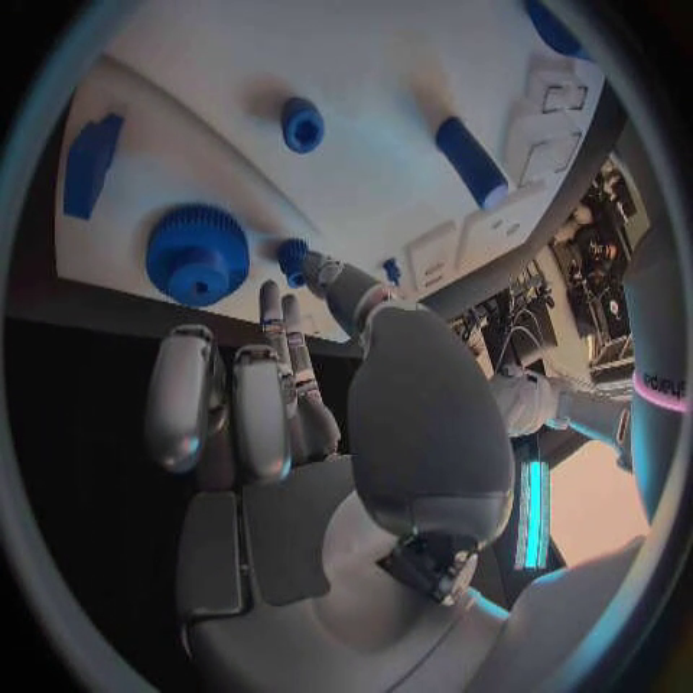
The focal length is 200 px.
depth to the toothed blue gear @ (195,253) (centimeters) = 8
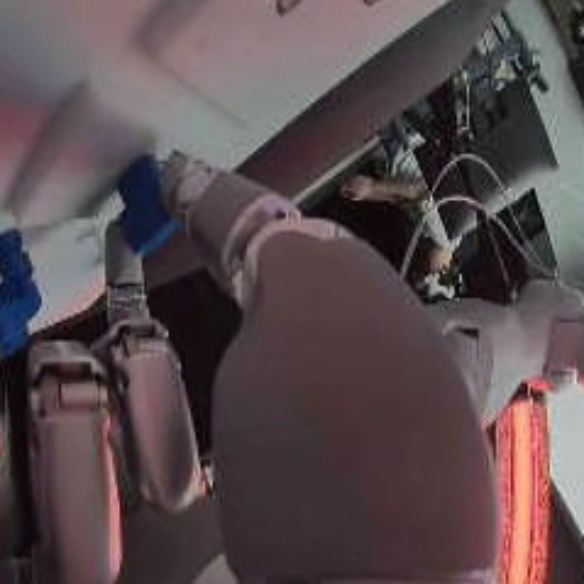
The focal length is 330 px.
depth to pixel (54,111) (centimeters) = 7
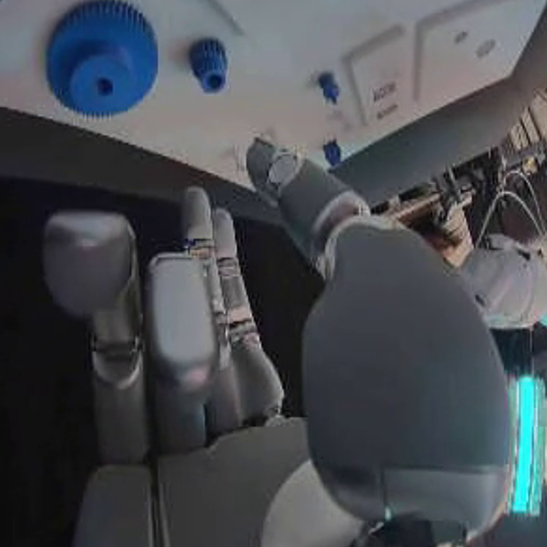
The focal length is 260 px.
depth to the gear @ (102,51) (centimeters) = 9
